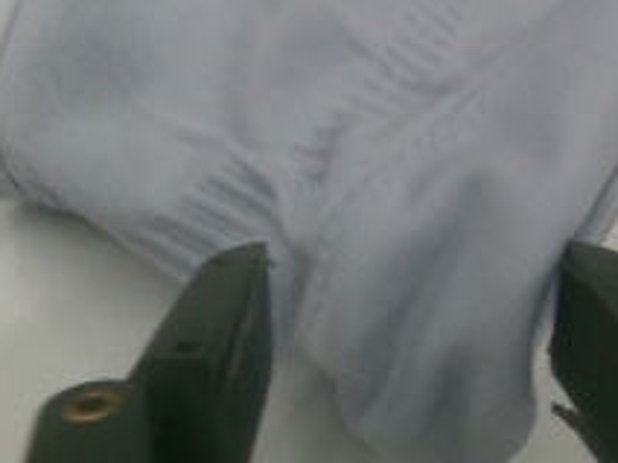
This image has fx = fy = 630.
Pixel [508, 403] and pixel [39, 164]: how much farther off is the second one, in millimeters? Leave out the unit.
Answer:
37
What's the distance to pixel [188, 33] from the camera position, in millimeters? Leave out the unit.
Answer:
175
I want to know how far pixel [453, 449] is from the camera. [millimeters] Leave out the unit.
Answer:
107
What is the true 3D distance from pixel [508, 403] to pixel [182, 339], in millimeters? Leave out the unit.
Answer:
56
